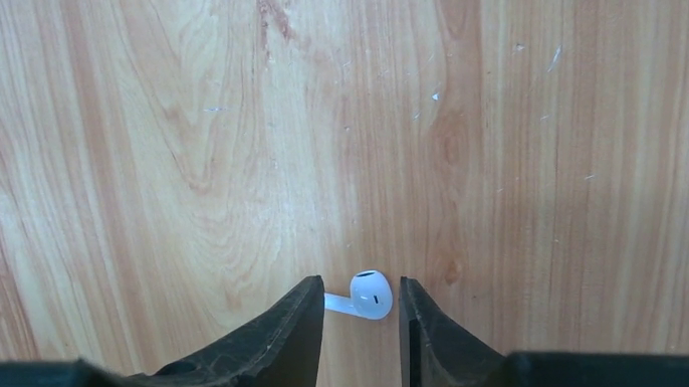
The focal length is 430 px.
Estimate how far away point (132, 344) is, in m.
0.19
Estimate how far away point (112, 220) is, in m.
0.18
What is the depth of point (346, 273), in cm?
16.9
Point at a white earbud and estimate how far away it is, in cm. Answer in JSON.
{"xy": [370, 302], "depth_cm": 17.0}
